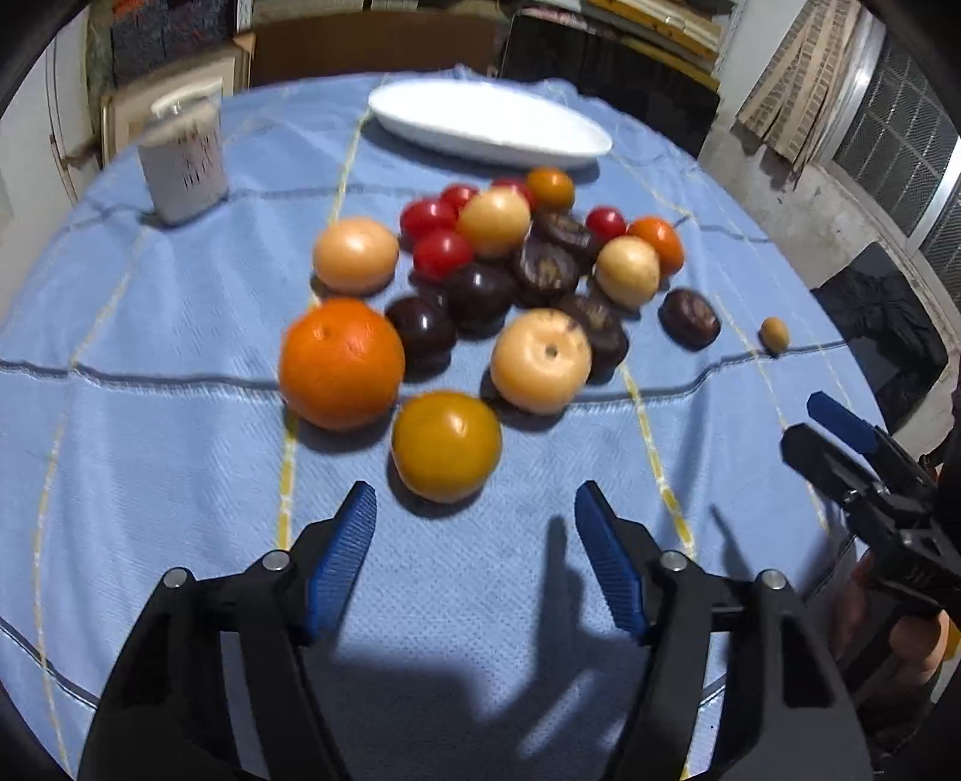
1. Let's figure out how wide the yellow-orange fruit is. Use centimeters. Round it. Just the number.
3
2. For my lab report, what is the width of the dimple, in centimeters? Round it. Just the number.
4
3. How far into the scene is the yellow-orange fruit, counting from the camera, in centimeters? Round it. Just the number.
10
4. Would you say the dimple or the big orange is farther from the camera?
dimple
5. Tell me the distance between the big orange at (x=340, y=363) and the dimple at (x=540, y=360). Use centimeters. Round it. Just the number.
7
